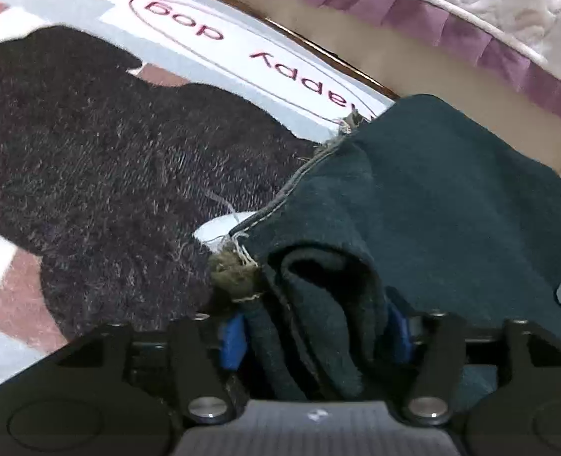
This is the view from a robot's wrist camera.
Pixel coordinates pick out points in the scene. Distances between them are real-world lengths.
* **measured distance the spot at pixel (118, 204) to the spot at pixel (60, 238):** 36 mm
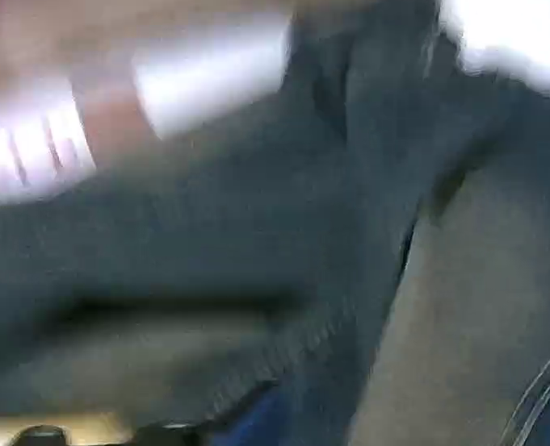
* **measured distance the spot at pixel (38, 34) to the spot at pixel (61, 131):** 109 mm
